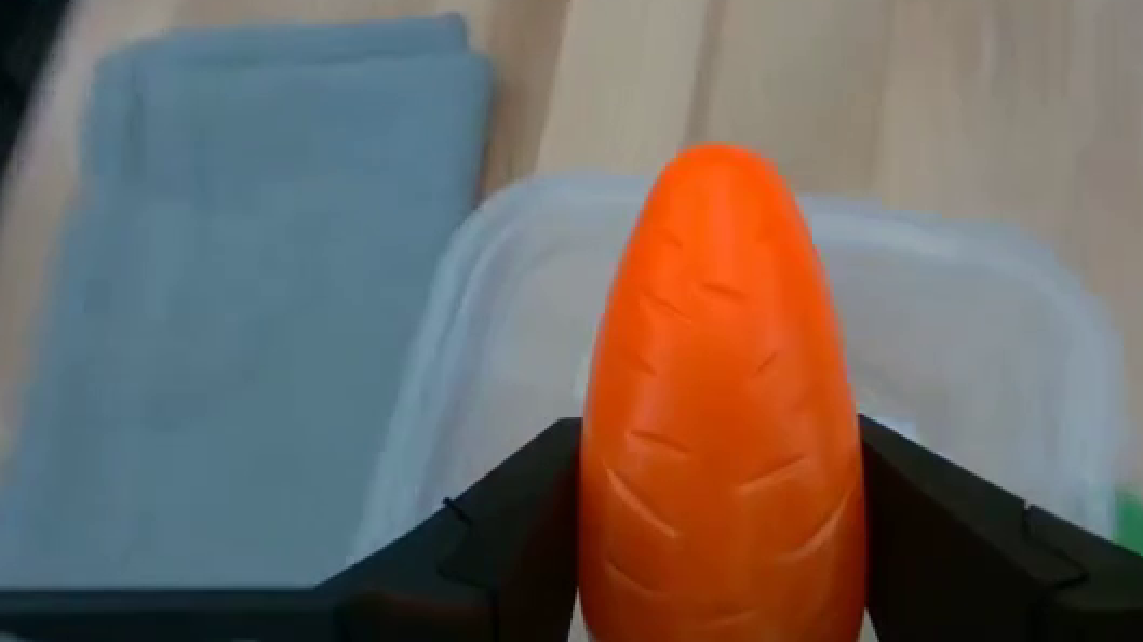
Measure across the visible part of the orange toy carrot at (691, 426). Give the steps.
Real size ≈ 3.0 cm
Opposite edges: (584, 426), (856, 426)
Size in pixels = 856 - 584 = 272 px
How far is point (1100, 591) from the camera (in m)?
0.056
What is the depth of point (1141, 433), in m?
0.152
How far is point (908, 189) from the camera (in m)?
0.173
